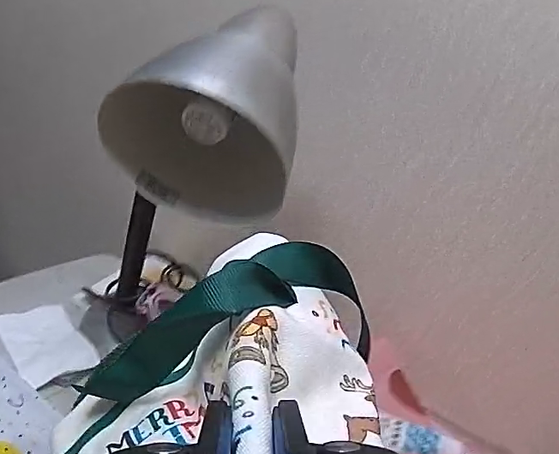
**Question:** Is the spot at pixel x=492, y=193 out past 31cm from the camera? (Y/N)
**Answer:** Y

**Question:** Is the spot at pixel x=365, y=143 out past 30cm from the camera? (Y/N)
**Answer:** Y

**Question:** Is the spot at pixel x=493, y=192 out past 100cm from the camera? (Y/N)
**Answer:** N

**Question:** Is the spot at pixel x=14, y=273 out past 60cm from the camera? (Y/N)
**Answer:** Y

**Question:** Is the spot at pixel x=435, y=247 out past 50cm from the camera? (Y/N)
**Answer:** Y

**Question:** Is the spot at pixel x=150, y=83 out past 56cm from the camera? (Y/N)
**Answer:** N

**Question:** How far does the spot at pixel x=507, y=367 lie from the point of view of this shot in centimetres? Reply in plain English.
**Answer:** 70.2cm from the camera.

